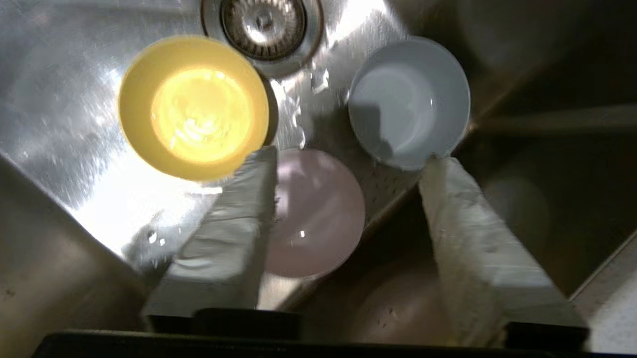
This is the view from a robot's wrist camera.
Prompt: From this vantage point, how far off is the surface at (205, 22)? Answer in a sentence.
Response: I'd say 29.7 cm.

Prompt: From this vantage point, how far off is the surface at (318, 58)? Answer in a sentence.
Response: I'd say 32.0 cm.

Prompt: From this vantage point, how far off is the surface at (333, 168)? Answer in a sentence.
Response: I'd say 29.8 cm.

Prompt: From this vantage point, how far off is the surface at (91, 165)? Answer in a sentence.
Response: I'd say 30.0 cm.

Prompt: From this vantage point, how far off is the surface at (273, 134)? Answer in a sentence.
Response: I'd say 32.5 cm.

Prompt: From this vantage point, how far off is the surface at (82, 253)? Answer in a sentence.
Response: I'd say 28.4 cm.

